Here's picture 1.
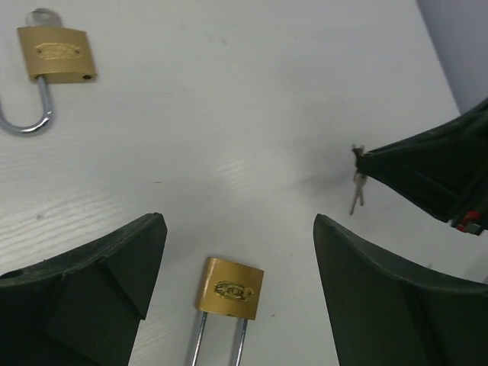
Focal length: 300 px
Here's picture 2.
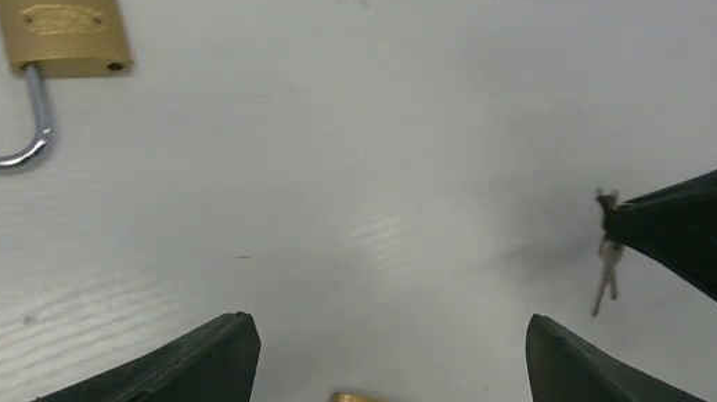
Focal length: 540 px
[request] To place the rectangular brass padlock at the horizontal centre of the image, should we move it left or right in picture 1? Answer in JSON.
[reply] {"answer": "right"}
